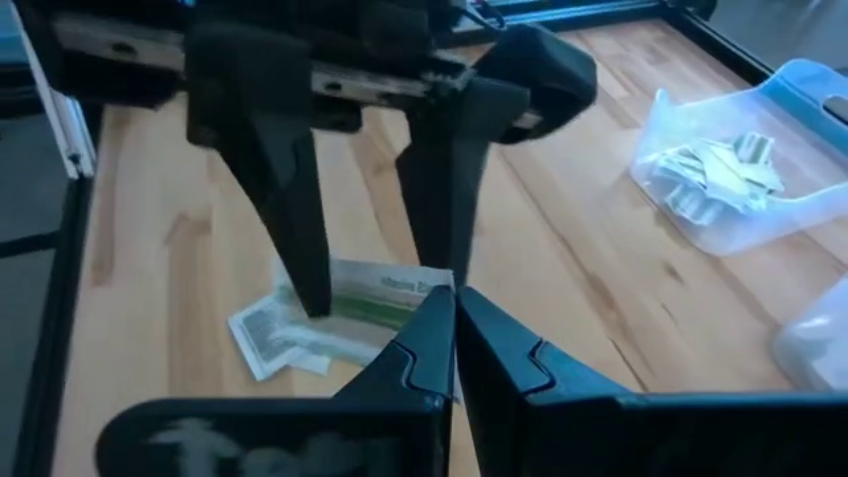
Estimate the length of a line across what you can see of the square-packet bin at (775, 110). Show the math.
Physical size ≈ 14.4 cm
Opposite edges: (731, 94), (765, 242)
Apparent size = √((765 − 731)² + (242 − 94)²) = 152 px
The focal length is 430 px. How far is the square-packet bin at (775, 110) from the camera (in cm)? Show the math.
Depth = focal length × physical size ÷ apparent size = 430 × 14.4 ÷ 152 = 40.7 cm
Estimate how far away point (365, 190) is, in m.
0.392
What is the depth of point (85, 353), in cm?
29.0
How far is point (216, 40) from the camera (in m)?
0.107
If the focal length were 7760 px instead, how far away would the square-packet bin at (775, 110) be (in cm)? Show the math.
Depth = focal length × physical size ÷ apparent size = 7760 × 14.4 ÷ 152 = 735.2 cm
